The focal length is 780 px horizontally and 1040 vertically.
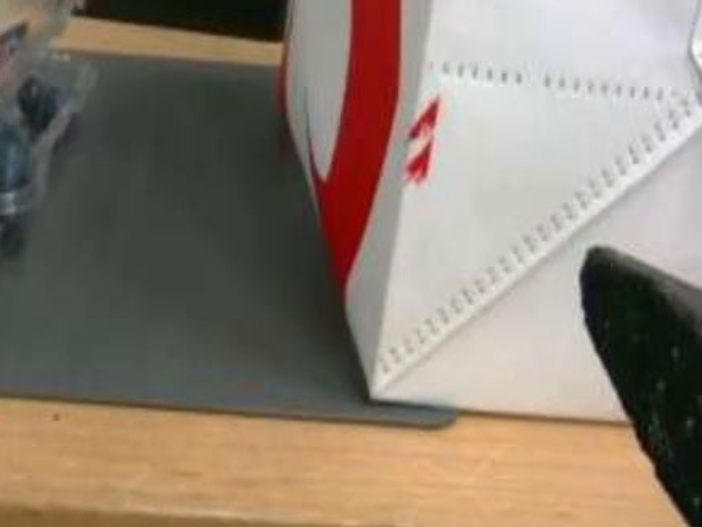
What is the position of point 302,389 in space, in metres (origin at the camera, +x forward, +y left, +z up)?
(0.269, 0.018, -0.033)

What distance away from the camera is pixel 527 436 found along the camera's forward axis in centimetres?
27.3

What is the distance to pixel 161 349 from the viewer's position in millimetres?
279

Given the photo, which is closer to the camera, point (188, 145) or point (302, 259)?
point (302, 259)

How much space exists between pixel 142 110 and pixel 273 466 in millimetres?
309

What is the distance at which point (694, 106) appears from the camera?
25.4cm

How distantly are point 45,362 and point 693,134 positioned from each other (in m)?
0.215

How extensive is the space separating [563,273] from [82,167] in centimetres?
26.2

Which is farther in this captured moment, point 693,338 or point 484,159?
point 484,159

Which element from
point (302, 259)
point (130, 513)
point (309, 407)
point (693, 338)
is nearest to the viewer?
point (693, 338)

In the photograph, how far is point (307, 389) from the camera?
0.884 feet

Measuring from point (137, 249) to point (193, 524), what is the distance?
15.0cm

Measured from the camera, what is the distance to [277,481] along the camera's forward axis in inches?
9.23

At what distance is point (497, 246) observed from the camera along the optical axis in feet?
0.839

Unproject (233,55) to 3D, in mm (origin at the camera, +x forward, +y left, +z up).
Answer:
(635, 99, 128)

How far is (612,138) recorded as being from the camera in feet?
0.827

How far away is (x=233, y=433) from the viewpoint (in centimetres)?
24.9

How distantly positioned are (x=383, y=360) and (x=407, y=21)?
0.266ft

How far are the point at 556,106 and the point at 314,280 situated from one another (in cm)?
12.7

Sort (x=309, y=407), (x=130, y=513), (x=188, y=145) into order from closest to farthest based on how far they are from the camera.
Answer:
1. (x=130, y=513)
2. (x=309, y=407)
3. (x=188, y=145)

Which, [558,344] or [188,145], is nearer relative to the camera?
[558,344]

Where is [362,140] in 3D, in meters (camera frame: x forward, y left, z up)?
(0.285, -0.002, 0.033)

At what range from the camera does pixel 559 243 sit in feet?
0.850
